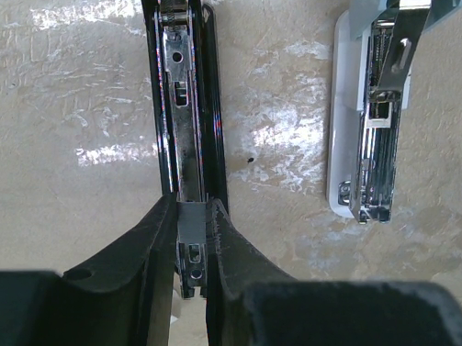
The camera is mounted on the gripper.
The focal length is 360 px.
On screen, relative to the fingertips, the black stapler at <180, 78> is higher.
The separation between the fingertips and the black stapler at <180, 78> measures 53 millimetres.
